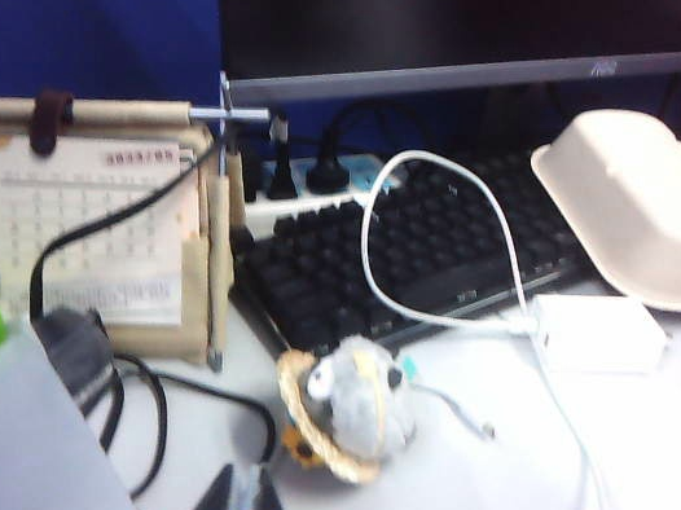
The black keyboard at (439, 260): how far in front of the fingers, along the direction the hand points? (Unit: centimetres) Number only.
29.2
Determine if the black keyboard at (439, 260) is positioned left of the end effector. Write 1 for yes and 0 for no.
0
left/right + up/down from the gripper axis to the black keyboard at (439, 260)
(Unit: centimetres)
right 10.3, then down 13.5
